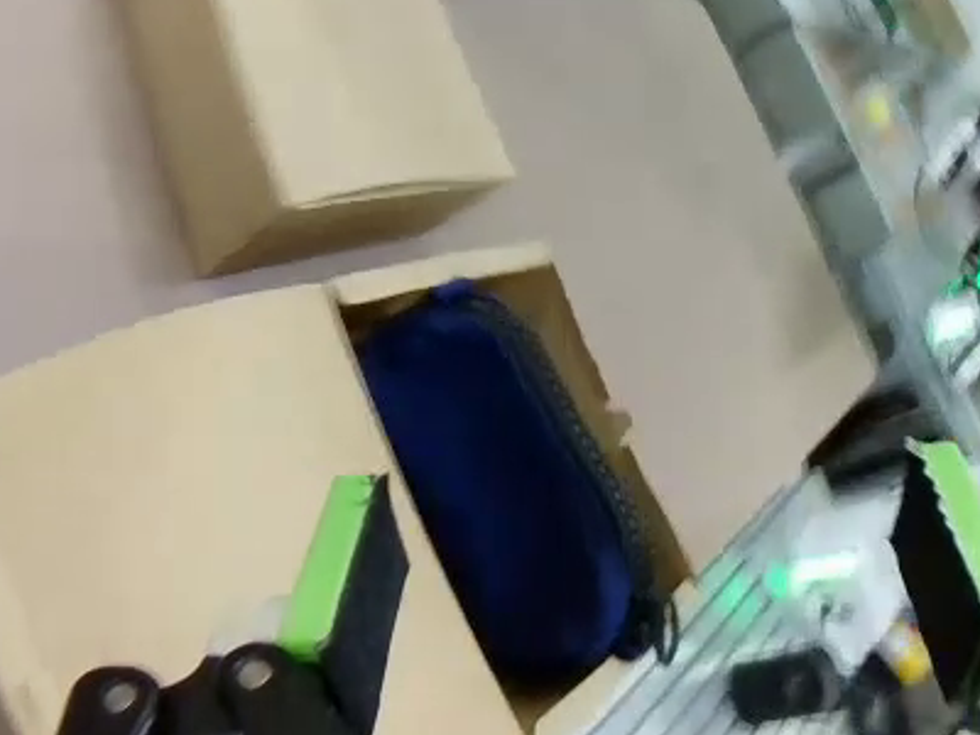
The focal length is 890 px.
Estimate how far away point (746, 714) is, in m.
0.84
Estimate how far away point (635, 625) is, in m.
0.43
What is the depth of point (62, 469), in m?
0.28
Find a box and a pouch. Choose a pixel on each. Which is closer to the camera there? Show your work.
Box: at (143, 488), depth ≈ 29.3 cm
Pouch: at (496, 474), depth ≈ 44.0 cm
Depths: 29.3 < 44.0
Answer: box
